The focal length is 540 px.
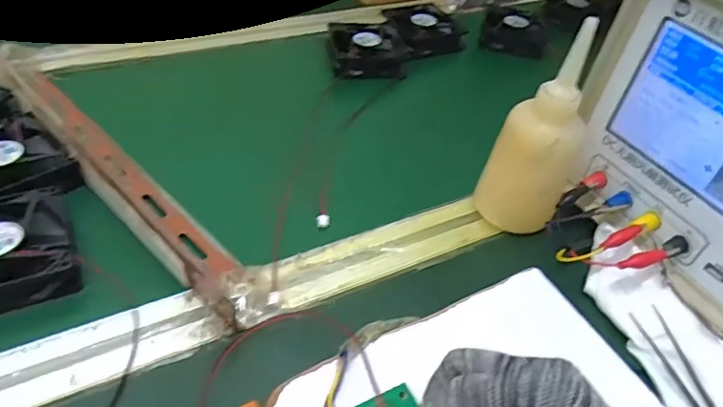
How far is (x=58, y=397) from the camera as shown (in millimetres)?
298

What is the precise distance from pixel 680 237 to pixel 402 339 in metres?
0.21

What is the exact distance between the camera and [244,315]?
1.124ft

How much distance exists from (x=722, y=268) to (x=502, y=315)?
0.15 m

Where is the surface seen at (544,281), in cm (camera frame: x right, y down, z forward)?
(12.6, 5.4, 37.3)

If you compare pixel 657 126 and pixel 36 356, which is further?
pixel 657 126

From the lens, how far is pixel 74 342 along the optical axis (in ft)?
1.07

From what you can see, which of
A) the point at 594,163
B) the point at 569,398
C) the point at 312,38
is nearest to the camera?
the point at 569,398

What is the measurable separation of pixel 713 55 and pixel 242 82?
0.45 m

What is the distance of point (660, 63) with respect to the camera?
36.2 centimetres

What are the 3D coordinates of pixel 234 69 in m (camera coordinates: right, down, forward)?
(-0.141, -0.149, 0.605)

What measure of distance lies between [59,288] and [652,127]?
412mm

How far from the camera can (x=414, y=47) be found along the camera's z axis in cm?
62.4

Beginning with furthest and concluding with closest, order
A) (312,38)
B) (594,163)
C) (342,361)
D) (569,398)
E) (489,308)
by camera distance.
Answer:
1. (312,38)
2. (594,163)
3. (489,308)
4. (342,361)
5. (569,398)

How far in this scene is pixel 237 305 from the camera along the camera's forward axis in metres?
0.34

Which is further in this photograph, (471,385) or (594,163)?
(594,163)

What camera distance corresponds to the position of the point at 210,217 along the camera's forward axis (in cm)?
62.9

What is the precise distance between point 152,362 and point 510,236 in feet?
0.90

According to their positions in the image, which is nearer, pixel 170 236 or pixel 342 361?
pixel 342 361

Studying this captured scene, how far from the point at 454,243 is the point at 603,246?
0.346 ft

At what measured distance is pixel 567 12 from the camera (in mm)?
742

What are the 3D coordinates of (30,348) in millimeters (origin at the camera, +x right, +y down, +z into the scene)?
(-196, 85, 321)

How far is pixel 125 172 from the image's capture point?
0.43 m
